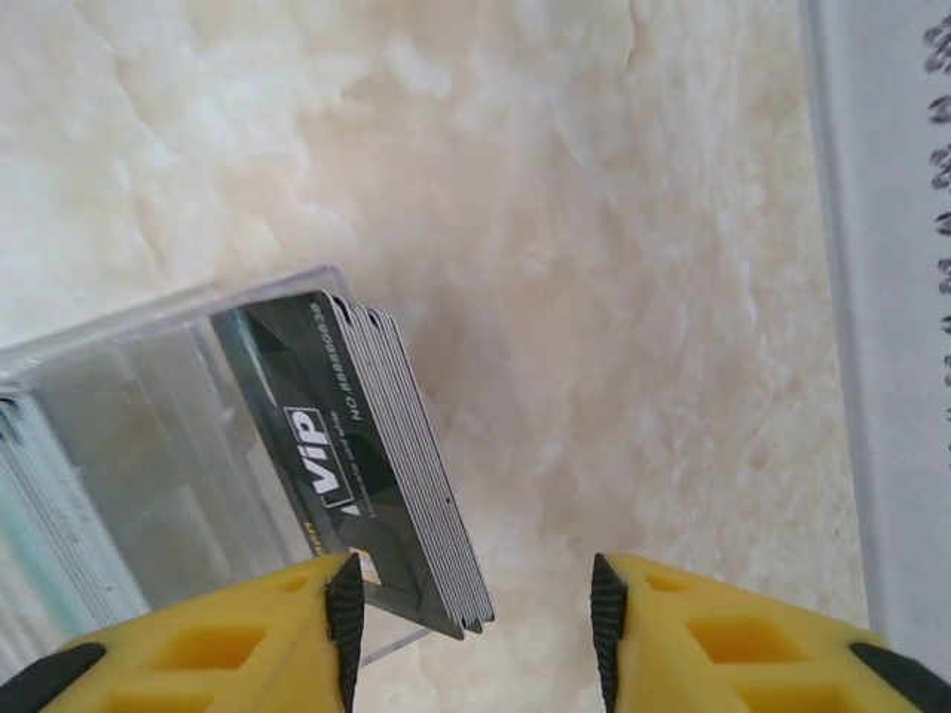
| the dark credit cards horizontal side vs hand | left |
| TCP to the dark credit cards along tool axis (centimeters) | 4.1 |
